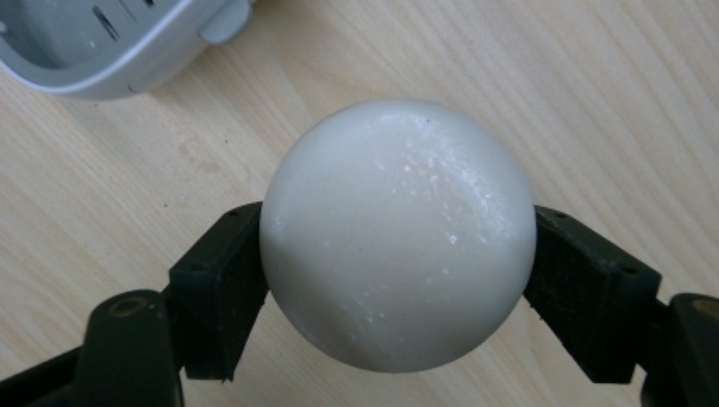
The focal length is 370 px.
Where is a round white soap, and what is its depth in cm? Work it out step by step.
Pixel: (397, 228)
Edge pixels: (260, 235), (535, 235)
Size in the image = 535 - 260 = 275 px
Real size: about 5.8 cm
Distance from the camera = focal length * real size / size in the image = 370 * 5.8 / 275 = 7.8 cm
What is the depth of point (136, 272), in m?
0.18
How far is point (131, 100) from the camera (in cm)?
16.5
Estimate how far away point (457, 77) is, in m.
0.17
